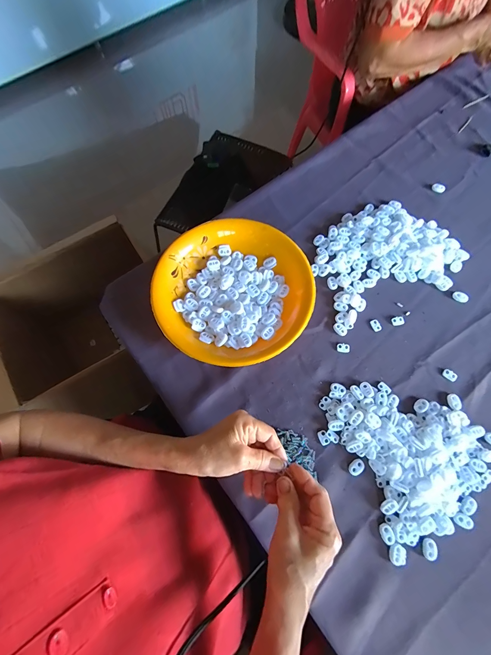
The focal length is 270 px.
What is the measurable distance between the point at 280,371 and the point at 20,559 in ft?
1.043

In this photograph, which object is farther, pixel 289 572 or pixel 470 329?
pixel 470 329

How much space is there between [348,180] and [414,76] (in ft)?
1.298

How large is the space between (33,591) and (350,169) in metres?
0.698

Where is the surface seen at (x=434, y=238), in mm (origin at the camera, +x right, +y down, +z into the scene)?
(331, -155, 474)

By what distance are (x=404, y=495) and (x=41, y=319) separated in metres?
1.288

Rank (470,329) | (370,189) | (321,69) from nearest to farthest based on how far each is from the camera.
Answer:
(470,329) → (370,189) → (321,69)

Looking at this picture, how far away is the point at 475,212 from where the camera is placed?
1.667ft

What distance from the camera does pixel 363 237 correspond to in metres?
0.474

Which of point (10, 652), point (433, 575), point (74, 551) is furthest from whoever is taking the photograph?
point (433, 575)

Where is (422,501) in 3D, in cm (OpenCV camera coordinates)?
(22.2, 21.9, 34.0)

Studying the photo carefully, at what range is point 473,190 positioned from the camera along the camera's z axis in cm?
52.6

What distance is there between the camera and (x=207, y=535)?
0.326 meters

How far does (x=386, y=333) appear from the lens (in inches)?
16.86

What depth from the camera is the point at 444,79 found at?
0.633 metres

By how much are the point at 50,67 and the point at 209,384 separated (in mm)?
2114

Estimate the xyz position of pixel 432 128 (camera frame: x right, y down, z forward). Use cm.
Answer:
(40.4, -43.0, 58.5)

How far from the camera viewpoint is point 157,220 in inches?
27.93

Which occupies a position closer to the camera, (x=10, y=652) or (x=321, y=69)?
(x=10, y=652)

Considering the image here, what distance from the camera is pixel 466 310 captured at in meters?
0.442

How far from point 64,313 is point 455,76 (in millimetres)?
1429

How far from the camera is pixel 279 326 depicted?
0.407 m

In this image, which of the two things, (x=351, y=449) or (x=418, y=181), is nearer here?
(x=351, y=449)
